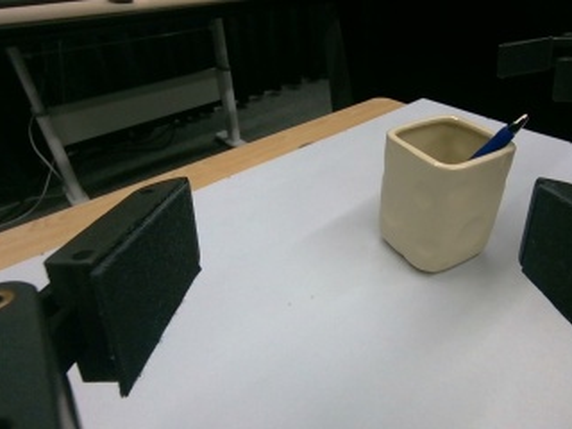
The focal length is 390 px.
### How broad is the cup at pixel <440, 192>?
9.6 cm

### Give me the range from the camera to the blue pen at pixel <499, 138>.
29.9 cm

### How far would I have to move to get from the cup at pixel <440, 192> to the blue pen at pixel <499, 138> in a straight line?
6.8 cm

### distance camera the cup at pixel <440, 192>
28.2 cm

